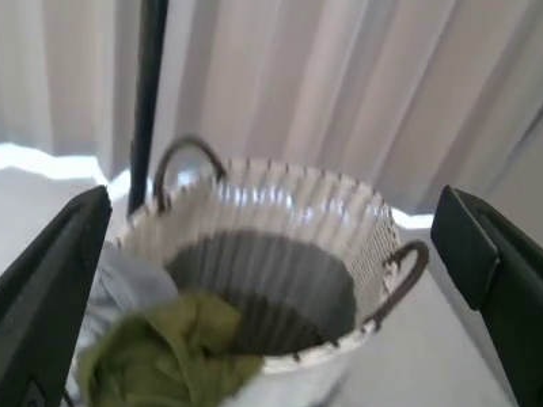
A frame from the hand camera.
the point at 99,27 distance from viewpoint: 42.9 in
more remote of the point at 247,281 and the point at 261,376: The point at 247,281
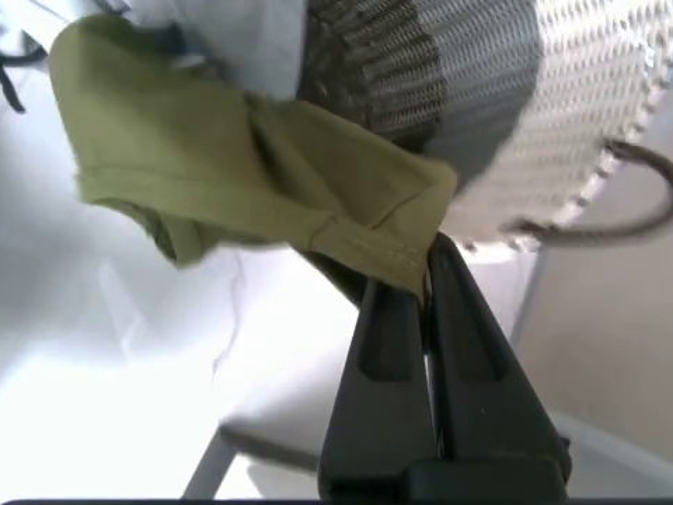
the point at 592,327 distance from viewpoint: 34.4 in
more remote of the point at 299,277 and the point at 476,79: The point at 299,277
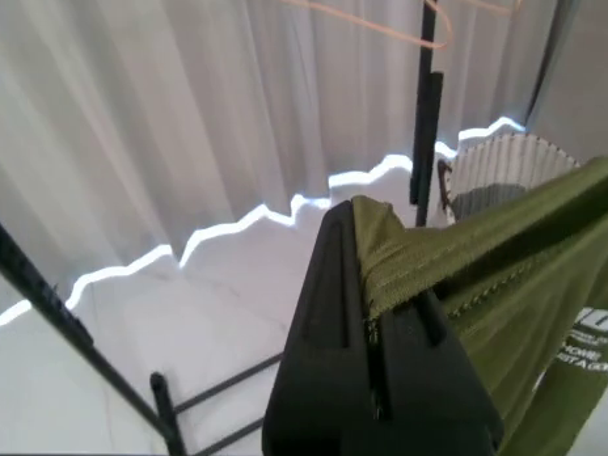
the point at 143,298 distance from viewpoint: 55.7 in
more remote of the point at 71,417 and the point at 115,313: The point at 115,313
